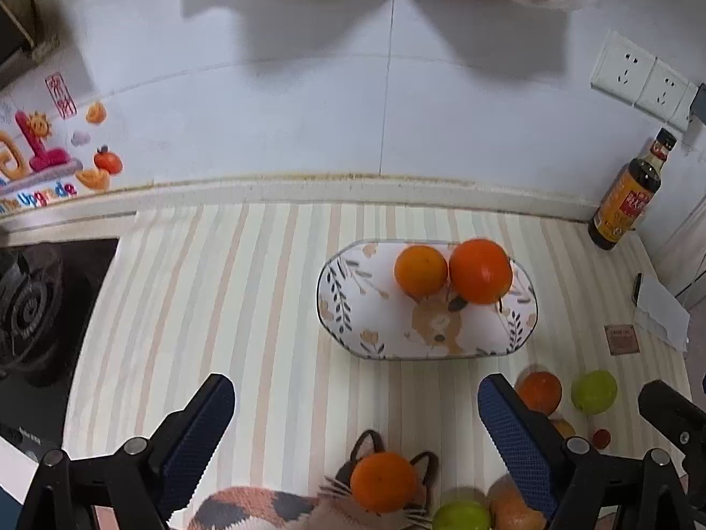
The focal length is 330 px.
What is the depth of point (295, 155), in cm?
43.1
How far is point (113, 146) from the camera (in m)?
0.378
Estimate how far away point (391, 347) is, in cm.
36.0
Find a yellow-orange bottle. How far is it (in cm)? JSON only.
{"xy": [604, 227], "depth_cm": 43.4}
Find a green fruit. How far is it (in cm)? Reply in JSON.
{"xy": [461, 524], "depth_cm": 23.5}
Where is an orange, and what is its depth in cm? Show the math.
Location: (482, 276)
Edge pixels: (480, 238), (480, 304)
Size in pixels = 304 - 238 = 66 px
Physical size ≈ 7.6 cm
Depth = focal length · physical size / size in pixels = 330 · 7.6 / 66 = 38.0 cm
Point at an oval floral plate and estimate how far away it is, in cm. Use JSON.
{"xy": [362, 308], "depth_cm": 39.3}
